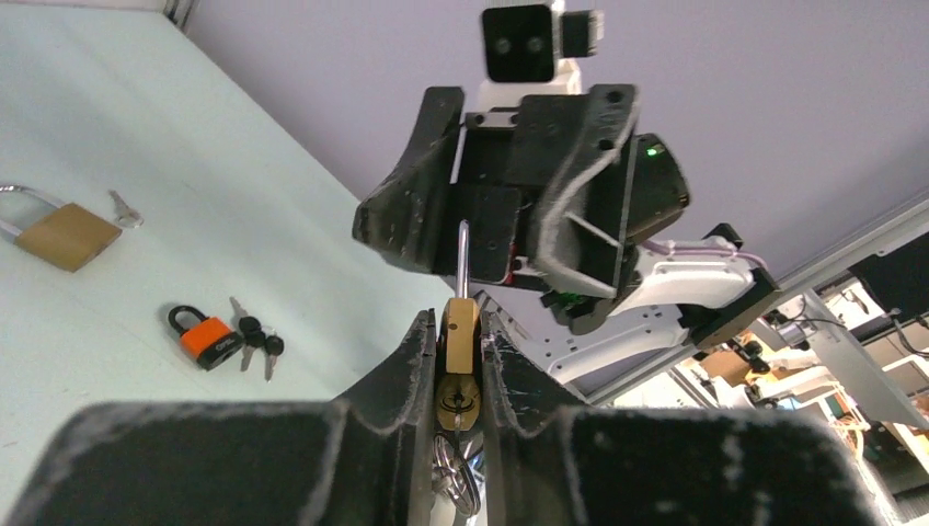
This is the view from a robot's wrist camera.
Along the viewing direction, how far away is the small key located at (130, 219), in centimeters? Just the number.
50.6
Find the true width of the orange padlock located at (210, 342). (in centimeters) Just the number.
4.2
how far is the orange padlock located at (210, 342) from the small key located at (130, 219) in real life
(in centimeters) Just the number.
17.4
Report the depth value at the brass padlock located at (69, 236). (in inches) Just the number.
17.3
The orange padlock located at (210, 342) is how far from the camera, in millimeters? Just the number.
461
